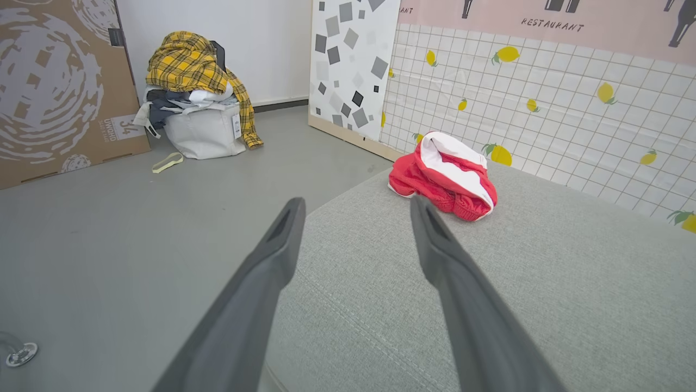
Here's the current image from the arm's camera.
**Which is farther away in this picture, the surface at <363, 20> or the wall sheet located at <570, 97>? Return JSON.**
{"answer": "surface at <363, 20>"}

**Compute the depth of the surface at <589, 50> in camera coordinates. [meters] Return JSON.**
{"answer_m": 0.751}

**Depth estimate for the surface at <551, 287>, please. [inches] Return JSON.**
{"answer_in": 11.2}

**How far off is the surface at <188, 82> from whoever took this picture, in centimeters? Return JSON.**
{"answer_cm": 104.6}

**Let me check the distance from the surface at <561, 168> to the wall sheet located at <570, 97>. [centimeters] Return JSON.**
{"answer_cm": 23.4}

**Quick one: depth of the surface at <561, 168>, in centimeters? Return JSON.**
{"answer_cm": 89.9}

